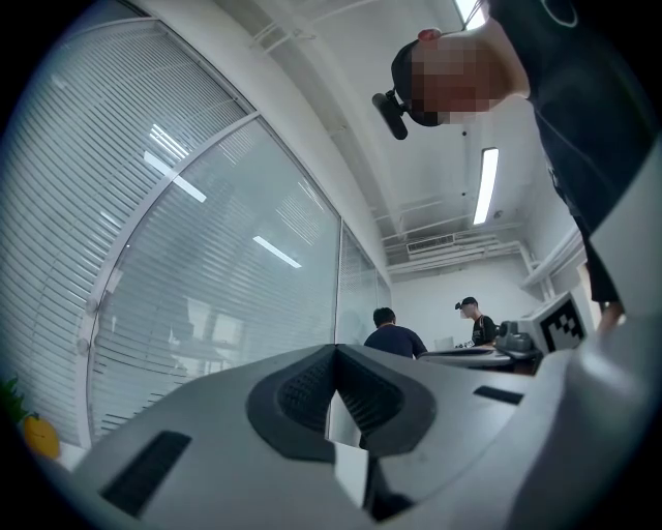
Is it the case that the surface at 412,151 lies farther from the camera than the surface at 278,260? Answer yes or no.
Yes.
Camera-to-surface at 323,292 range (cm)? Digits only.
100
How far away does the surface at 213,364 sit from the point where this was shot (cm)? Digits only.
38
I need to know if the surface at 388,150 is closer than 400 cm to the camera. Answer yes or no.
Yes.
